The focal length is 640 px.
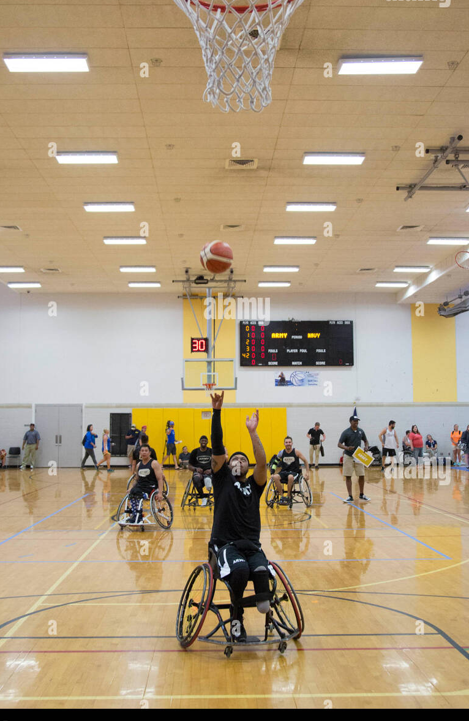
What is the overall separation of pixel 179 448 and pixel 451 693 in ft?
56.0

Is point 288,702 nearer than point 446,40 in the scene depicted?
Yes

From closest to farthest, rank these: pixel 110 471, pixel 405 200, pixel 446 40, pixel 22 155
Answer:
1. pixel 446 40
2. pixel 22 155
3. pixel 405 200
4. pixel 110 471

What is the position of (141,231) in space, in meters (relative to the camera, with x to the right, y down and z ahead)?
(-2.01, -2.77, 13.64)

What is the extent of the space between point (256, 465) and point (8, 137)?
21.5 feet

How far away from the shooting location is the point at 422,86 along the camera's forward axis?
24.5 ft

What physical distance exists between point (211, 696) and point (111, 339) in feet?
58.2

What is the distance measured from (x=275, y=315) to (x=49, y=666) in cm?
1709

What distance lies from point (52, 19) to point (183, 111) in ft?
7.32

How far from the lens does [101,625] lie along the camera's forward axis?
5346mm

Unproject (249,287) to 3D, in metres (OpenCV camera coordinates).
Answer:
(0.48, -2.34, 20.40)

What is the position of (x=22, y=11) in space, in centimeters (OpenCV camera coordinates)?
(-205, -337, 606)

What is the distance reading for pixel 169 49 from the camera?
6.72 meters

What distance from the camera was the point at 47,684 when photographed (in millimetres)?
4114

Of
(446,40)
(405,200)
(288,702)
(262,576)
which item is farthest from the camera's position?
(405,200)

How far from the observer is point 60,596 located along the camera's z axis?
6.27 metres

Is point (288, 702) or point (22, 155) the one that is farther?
point (22, 155)

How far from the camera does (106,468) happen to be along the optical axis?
804 inches

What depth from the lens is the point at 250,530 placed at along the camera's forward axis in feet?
16.3

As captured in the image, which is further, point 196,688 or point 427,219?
point 427,219

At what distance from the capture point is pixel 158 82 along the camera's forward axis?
7384mm

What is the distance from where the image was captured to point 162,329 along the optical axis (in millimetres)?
21000

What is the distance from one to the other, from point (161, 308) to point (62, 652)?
1683 cm
